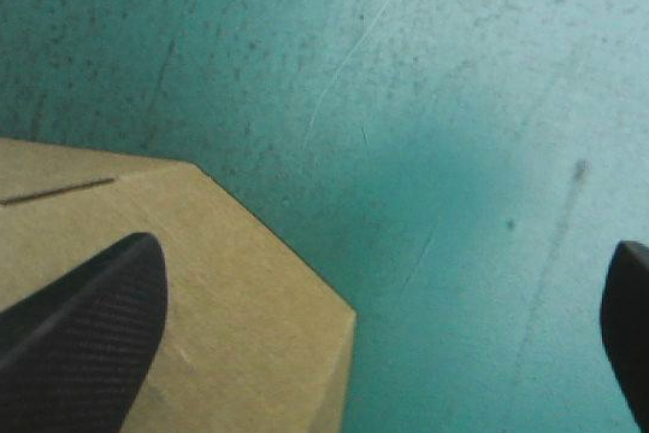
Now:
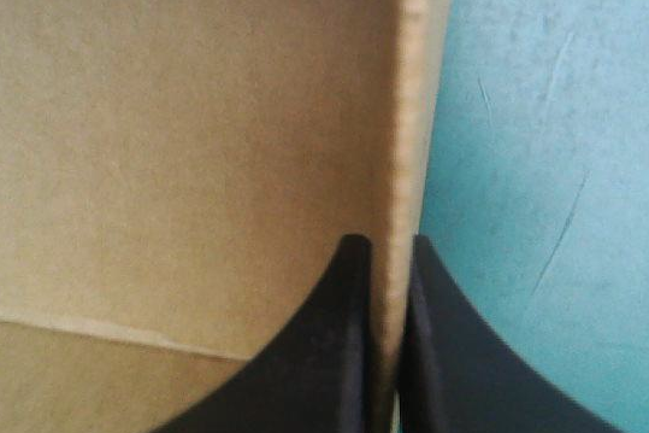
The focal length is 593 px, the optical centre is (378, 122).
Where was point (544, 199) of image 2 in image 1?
[412, 222]
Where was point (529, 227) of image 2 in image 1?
[400, 244]
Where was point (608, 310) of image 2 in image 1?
[458, 310]
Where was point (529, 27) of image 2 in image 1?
[403, 88]
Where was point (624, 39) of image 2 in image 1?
[474, 100]
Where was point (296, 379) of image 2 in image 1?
on the gripper
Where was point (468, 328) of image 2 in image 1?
on the gripper
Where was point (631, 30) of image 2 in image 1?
[480, 94]
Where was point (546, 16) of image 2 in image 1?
[416, 80]
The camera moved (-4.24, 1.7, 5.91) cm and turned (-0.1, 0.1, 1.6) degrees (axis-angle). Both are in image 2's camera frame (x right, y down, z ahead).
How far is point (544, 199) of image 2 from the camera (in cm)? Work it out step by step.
Match in image 1: (412, 222)
Lens distortion: small
Corrected for the turn = (412, 222) rotated by (0.1, -0.1, -1.6) degrees = (414, 220)
Shift in x = 414 - 544 = -130 px
Pixels from centre = 414 - 378 = 36 px
Depth = (focal length * move right - pixels from centre * move ahead) / shift = (593 * (-4.24) - 36 * 5.91) / (-130) = (-2514.32 - 212.76) / (-130) = -2727.08 / (-130) = 21.0 cm
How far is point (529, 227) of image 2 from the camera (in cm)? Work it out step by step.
Match in image 1: (400, 244)
Lens distortion: small
Corrected for the turn = (400, 244) rotated by (0.1, -0.1, -1.6) degrees = (402, 242)
Shift in x = 402 - 529 = -127 px
Pixels from centre = 402 - 378 = 24 px
Depth = (focal length * move right - pixels from centre * move ahead) / shift = (593 * (-4.24) - 24 * 5.91) / (-127) = (-2514.32 - 141.84) / (-127) = -2656.16 / (-127) = 20.9 cm
